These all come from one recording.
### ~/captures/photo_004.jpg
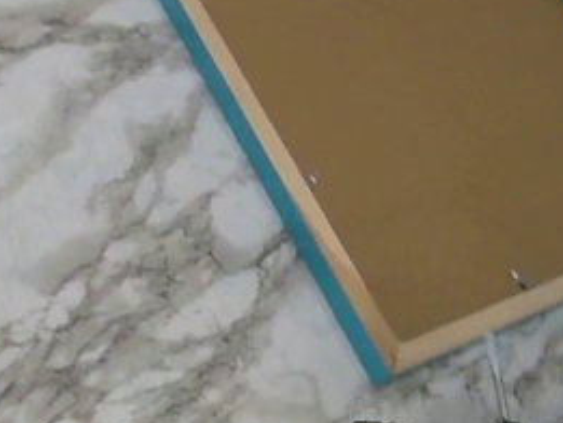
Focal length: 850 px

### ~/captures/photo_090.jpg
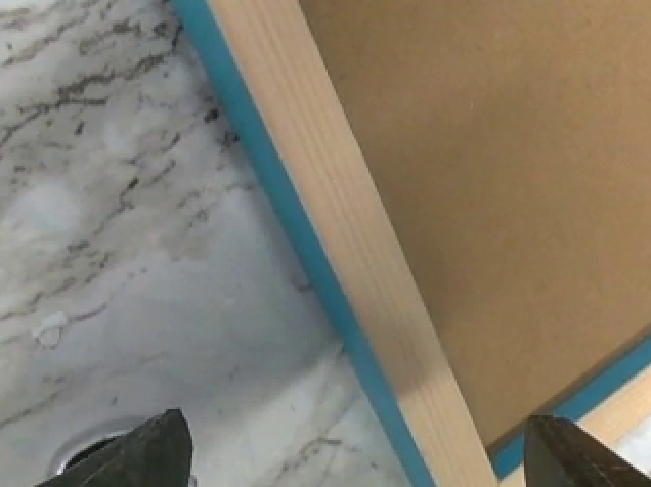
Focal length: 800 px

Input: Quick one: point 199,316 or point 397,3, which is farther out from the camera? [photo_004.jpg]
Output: It's point 397,3.
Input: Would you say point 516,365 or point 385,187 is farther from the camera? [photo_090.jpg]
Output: Point 516,365 is deeper.
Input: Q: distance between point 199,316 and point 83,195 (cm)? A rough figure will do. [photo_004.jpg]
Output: ~10 centimeters
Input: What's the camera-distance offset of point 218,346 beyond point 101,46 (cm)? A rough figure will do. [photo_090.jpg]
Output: Just about 2 centimeters.
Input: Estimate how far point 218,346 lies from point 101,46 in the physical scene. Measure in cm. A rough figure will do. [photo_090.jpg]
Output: Somewhere around 6 centimeters.
